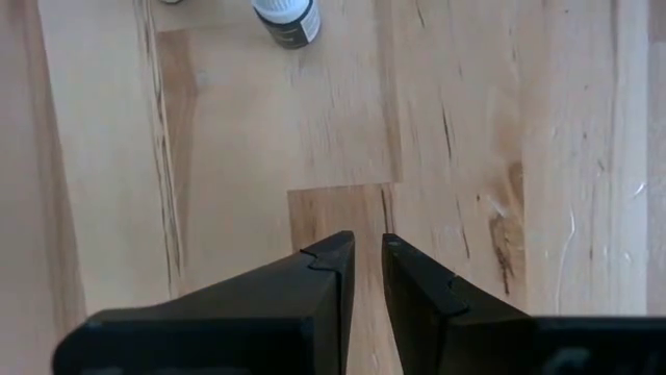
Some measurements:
Query: Tell me if the surface at (338, 32) is nearer to the camera than 30 cm.
Result: yes
Query: What is the distance between the camera and the surface at (71, 284)? Measure in cm. Use a full sentence.
Result: The surface at (71, 284) is at a depth of 13 cm.
Query: Depth to the surface at (439, 190), please. Measure in cm. Use a full sentence.
Result: The distance from the camera to the surface at (439, 190) is 12 cm.
Query: Depth of the surface at (276, 190) from the viewer? Measure in cm. Use a full sentence.
Result: From the lens, the surface at (276, 190) is about 12 cm away.
Query: Check whether the distance from the camera to the surface at (380, 330) is below 20 cm.
Result: yes
Query: What's the distance from my viewpoint to the surface at (259, 28)? Measure in cm. Use a full sentence.
Result: Relative to the camera, the surface at (259, 28) sits at a depth of 12 cm.
Query: If I'm looking through this camera, how far away is the surface at (44, 233)? Measure in cm. Use a full sentence.
Result: The distance between the lens and the surface at (44, 233) is 13 cm.
Query: How far apart are the surface at (439, 190) and the surface at (380, 330) in real space, point to point? Measure in cm. Use a full sentence.
Result: Measured point to point, the surface at (439, 190) and the surface at (380, 330) are 6 cm apart.
